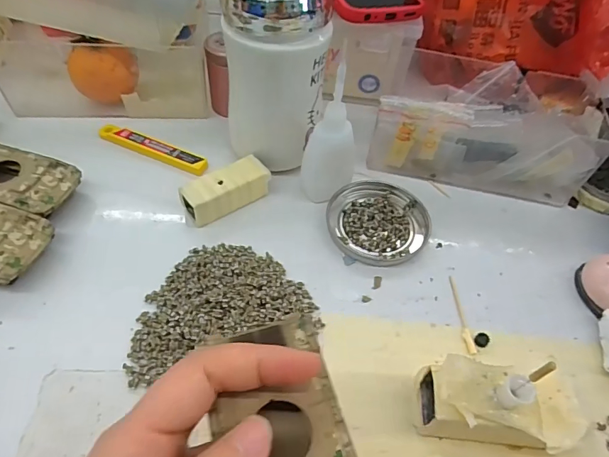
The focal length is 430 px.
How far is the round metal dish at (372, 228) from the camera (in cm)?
33.7
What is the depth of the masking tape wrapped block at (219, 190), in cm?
33.2
